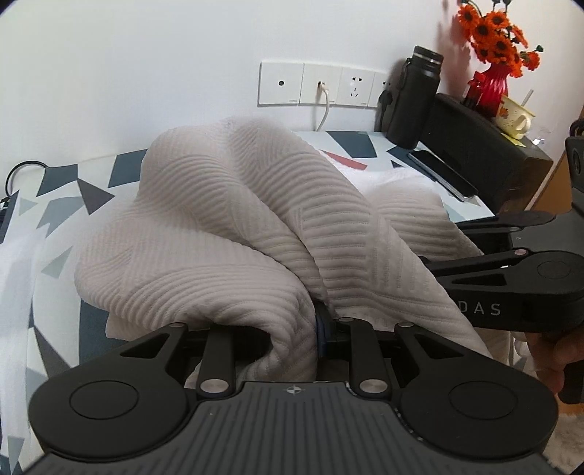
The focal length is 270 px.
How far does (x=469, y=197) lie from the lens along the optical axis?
44.2cm

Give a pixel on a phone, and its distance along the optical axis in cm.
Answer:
[442,175], 47.3 cm

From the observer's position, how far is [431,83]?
0.431m

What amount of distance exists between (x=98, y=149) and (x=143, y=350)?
1.646ft

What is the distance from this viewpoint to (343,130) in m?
0.570

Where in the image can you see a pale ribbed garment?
(226, 234)

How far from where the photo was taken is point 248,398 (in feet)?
0.185

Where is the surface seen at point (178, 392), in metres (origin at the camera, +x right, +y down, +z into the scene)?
(-0.028, 0.036, 0.055)

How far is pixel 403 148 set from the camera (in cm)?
55.4

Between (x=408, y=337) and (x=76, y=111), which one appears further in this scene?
(x=76, y=111)

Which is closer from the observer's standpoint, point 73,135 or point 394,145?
point 73,135

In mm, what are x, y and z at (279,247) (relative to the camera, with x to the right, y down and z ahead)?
(-6, 2, 113)

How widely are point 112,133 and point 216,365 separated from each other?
512 mm

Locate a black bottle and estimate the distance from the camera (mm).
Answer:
(416, 95), 462 mm

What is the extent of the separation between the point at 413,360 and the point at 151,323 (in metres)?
0.097

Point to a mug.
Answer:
(515, 117)

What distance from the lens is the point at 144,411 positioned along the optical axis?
0.152ft

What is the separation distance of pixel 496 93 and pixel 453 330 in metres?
0.656

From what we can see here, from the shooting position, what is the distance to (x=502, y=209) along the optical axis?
1.510ft

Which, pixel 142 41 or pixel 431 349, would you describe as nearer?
pixel 431 349

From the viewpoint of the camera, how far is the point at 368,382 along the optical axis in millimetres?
61
